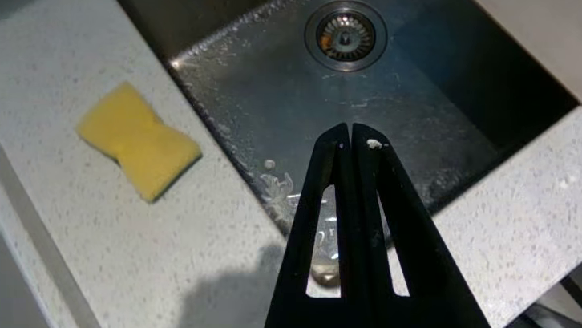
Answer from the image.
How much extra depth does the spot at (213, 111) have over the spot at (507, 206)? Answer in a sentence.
Subtracting the depth of the spot at (507, 206) from that of the spot at (213, 111) gives 0.294 metres.

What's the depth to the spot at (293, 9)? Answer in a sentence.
Measured from the camera, the spot at (293, 9) is 0.753 metres away.

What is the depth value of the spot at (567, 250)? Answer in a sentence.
From the viewpoint of this photo, the spot at (567, 250) is 0.408 metres away.

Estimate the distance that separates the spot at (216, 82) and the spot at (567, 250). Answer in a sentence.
The distance of the spot at (216, 82) from the spot at (567, 250) is about 0.487 metres.

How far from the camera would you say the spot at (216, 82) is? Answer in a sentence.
From the lens, the spot at (216, 82) is about 0.724 metres away.

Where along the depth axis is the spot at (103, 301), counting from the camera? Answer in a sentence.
The z-distance from the camera to the spot at (103, 301) is 0.403 metres.

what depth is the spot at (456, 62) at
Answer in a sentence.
The spot at (456, 62) has a depth from the camera of 0.698 metres.

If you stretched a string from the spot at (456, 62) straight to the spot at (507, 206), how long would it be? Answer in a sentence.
Taking depth into account, the spot at (456, 62) and the spot at (507, 206) are 0.330 metres apart.

